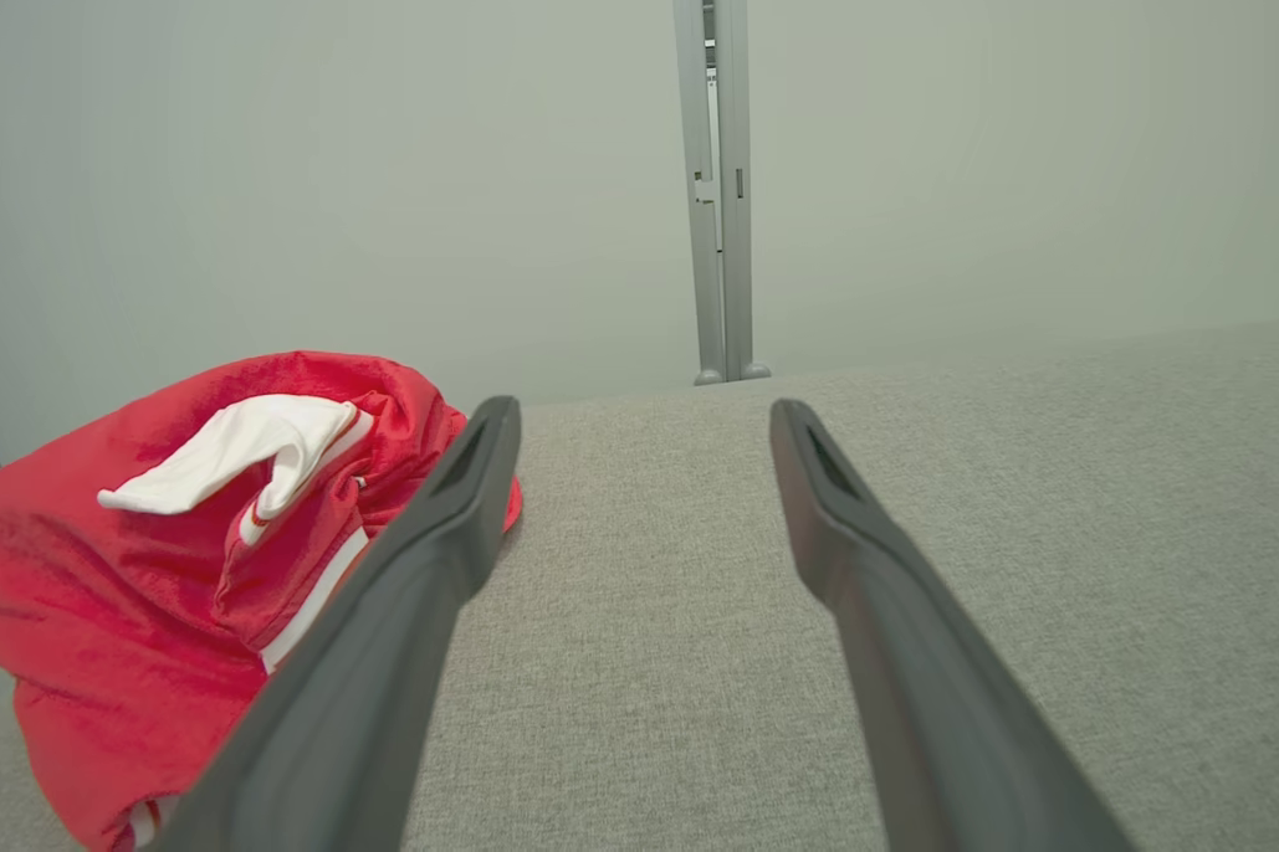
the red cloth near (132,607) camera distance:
24.5 centimetres
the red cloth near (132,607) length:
23.1 centimetres
